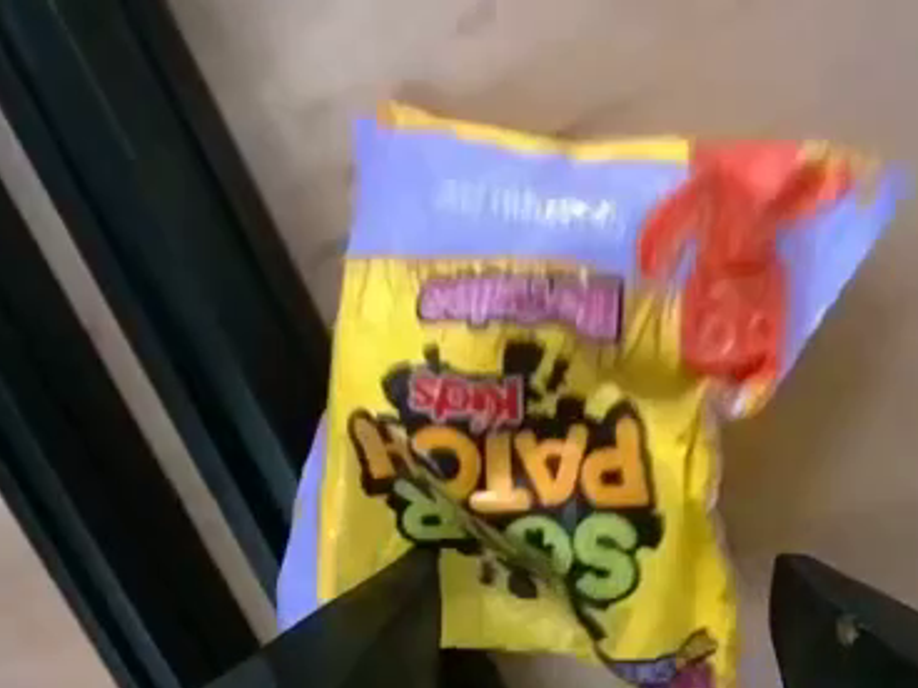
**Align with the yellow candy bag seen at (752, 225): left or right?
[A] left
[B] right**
B

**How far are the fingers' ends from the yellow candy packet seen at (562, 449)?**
30 mm

